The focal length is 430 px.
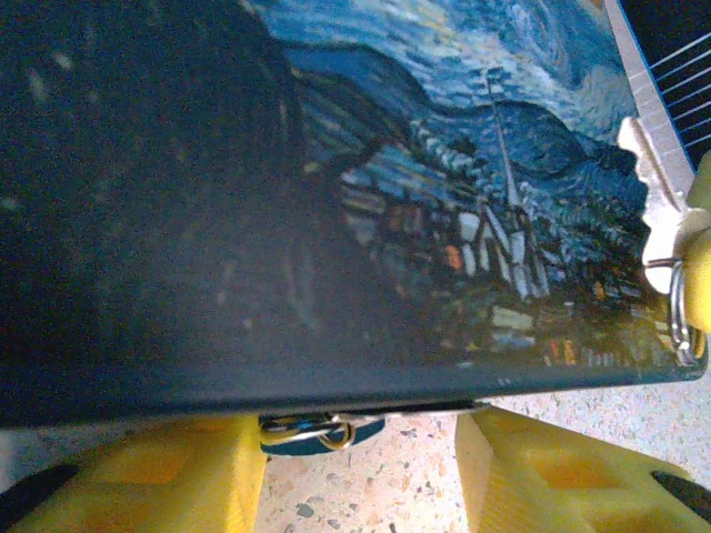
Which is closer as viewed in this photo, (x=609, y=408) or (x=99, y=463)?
(x=99, y=463)

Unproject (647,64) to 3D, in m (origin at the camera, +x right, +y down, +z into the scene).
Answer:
(0.372, -0.257, 0.546)

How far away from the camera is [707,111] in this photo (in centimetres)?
52.1

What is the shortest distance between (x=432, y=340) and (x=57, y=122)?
0.036m

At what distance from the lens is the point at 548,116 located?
0.074 meters

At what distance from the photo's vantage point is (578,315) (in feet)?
0.201

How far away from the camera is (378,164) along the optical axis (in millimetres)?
44

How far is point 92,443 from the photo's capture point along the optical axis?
84 mm

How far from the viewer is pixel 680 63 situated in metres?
0.531

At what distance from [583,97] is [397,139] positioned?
6.2cm

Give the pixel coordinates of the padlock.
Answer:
[306, 429]

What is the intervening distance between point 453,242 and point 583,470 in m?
0.048

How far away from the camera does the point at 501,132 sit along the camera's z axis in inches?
2.41

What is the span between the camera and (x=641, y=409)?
232mm

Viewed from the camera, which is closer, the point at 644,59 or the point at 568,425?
the point at 568,425

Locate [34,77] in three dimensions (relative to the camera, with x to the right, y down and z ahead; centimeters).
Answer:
(-2.2, -1.3, 2.9)

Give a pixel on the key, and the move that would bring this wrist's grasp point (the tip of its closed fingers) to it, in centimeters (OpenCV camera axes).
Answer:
(658, 205), offset (4.9, -4.4, -2.2)

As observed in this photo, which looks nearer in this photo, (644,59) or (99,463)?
(99,463)

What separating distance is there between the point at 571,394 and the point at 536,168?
162 mm
